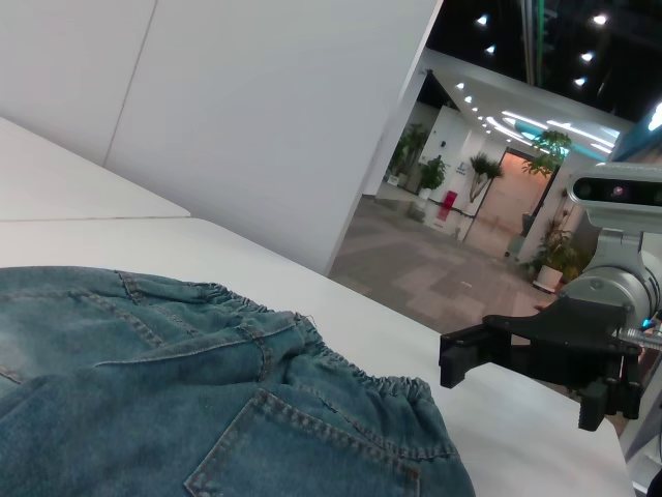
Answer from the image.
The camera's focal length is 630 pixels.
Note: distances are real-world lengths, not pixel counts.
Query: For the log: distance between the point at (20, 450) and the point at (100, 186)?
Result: 25.0 inches.
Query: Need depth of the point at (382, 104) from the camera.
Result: 33.8 inches.
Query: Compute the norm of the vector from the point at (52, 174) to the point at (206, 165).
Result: 8.5 inches.
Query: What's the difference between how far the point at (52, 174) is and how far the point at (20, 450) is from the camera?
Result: 21.9 inches.
